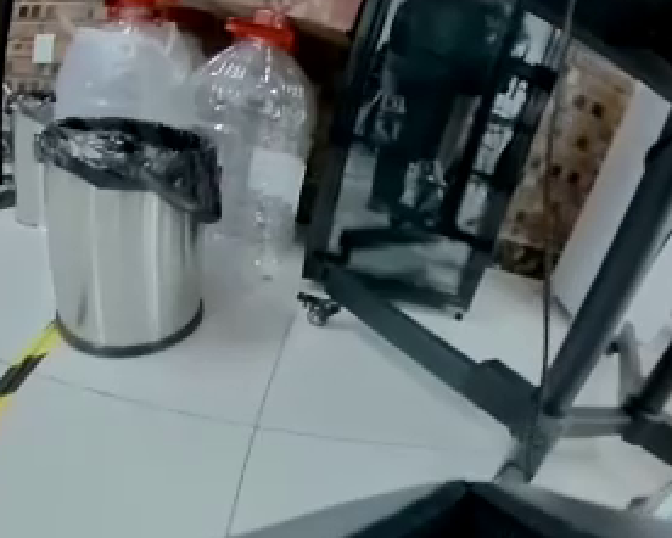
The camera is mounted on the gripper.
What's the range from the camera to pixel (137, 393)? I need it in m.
Maybe 0.446 m.

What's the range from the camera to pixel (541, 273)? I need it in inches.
43.6 in or so.

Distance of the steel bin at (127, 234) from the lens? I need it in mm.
The depth is 439 mm.

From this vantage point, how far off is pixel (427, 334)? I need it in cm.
It's 47.9 cm away.

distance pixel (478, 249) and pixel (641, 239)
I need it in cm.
Approximately 43.1 cm.

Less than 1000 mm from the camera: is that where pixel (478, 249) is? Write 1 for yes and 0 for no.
1

